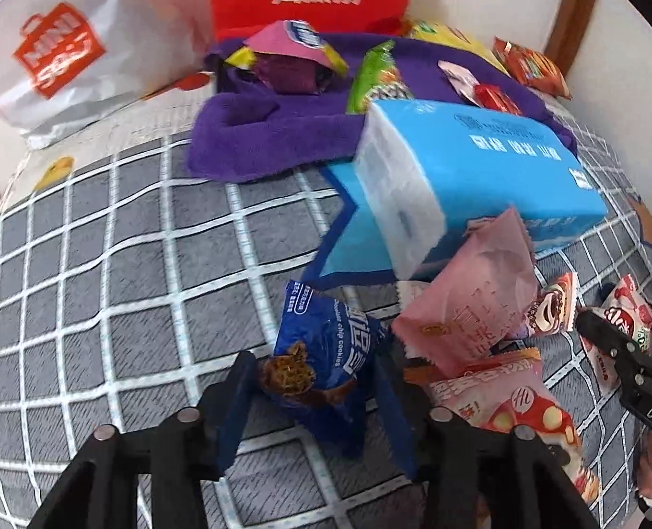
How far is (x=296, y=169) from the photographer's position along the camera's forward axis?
178mm

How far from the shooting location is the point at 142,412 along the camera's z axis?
103mm

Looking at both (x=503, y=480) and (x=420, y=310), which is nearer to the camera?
(x=503, y=480)

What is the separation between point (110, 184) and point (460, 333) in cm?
22.6

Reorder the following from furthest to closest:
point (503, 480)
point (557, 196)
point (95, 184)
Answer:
point (95, 184) → point (557, 196) → point (503, 480)

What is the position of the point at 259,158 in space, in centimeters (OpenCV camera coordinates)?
(-3.6, -5.9, 15.3)

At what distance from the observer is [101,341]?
11.6cm

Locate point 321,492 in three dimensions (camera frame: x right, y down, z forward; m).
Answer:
(-0.001, 0.091, 0.092)

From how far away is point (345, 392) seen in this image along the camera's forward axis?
10.4cm

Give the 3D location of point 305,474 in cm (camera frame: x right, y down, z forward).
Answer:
(-0.7, 8.5, 9.7)

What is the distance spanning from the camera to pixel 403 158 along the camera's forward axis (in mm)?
121

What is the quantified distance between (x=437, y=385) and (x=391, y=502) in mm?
55

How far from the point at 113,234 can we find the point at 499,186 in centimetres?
20.8

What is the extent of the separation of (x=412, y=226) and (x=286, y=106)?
158 mm

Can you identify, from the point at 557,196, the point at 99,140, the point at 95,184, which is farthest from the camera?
the point at 99,140

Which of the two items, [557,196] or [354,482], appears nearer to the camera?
[354,482]

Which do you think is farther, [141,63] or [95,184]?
[141,63]

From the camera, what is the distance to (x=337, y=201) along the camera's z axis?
0.553 ft

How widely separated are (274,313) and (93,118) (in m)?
0.309

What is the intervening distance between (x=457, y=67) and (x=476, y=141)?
8.94 inches

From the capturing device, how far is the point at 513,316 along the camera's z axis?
0.099 m

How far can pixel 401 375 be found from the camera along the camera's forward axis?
0.309 feet

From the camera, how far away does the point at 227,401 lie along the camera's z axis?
0.263ft
